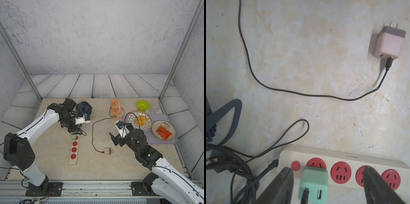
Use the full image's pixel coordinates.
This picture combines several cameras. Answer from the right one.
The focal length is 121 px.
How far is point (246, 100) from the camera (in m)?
0.23
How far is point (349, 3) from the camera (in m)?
0.23
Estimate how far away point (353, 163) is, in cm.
21.5
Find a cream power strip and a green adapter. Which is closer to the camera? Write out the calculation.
Cream power strip: pixel (353, 157), depth: about 22.8 cm
Green adapter: pixel (313, 184), depth: about 16.5 cm
Depths: 16.5 < 22.8
Closer: green adapter
